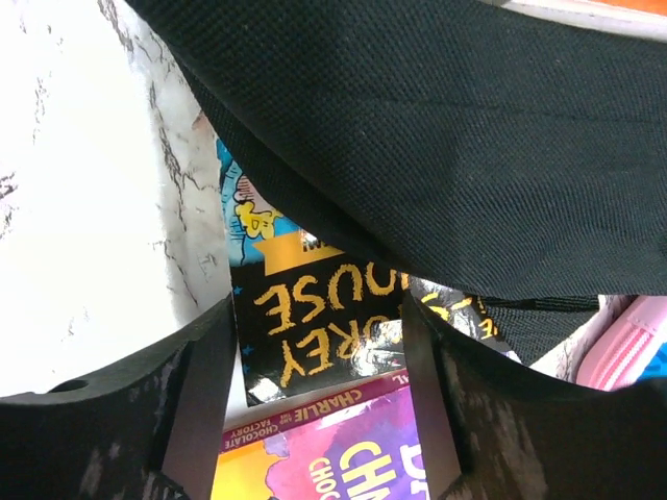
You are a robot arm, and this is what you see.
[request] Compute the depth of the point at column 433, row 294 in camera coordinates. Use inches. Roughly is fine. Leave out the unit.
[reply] 6
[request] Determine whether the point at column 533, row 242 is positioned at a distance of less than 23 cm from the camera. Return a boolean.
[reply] true
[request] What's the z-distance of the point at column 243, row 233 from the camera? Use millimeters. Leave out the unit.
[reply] 134
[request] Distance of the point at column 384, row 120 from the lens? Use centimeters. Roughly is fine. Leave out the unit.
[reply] 11
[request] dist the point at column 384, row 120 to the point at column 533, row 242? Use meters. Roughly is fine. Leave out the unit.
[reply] 0.06
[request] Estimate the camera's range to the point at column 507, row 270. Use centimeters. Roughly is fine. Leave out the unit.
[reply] 13
